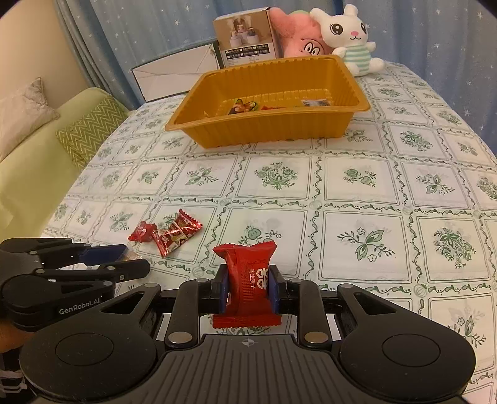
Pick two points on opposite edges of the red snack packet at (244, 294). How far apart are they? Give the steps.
Real size ≈ 4.9 cm
Opposite edges: (242, 245), (247, 327)
Size in pixels = √((247 - 242)² + (327 - 245)²) = 82 px
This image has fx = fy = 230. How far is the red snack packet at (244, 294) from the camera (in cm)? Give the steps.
Depth = focal length × real size / size in pixels = 230 × 4.9 / 82 = 13.7 cm
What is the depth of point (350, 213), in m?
0.215
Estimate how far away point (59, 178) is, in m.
0.975
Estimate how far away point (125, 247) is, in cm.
22.7
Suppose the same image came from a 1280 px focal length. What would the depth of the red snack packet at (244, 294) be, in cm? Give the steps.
Depth = focal length × real size / size in pixels = 1280 × 4.9 / 82 = 76.5 cm
